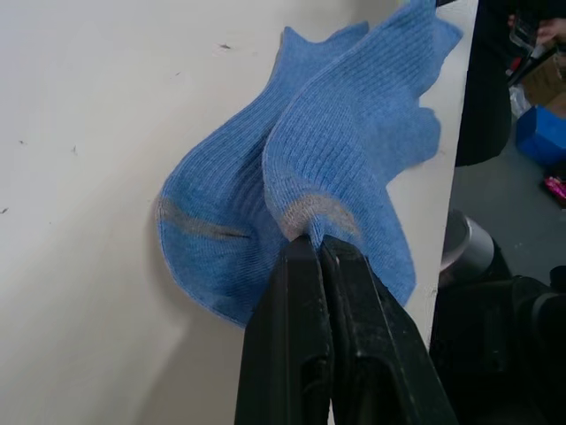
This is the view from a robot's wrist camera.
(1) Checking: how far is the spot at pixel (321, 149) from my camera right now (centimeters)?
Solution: The depth is 12.8 cm.
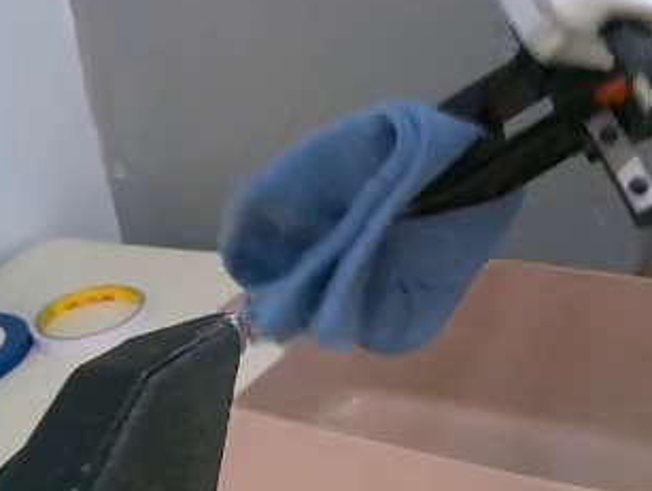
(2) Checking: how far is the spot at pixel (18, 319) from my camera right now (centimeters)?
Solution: The depth is 66.0 cm.
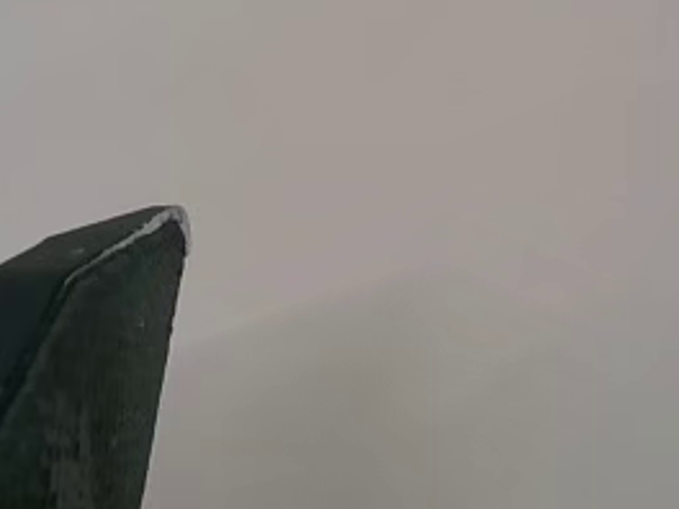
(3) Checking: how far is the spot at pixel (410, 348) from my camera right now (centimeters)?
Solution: The depth is 12.5 cm.
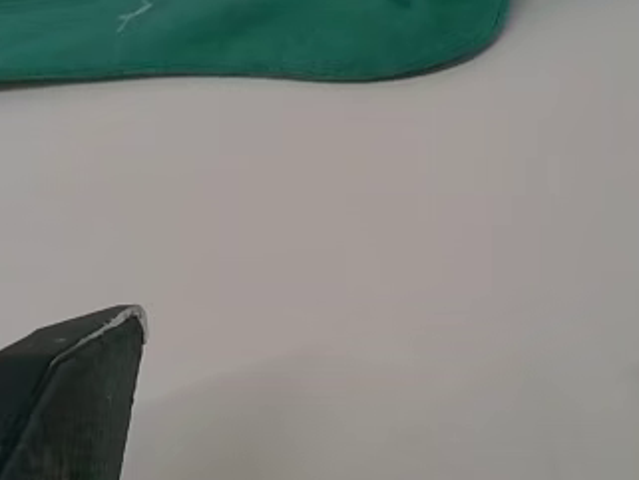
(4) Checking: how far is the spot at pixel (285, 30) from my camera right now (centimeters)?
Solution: The depth is 18.8 cm.
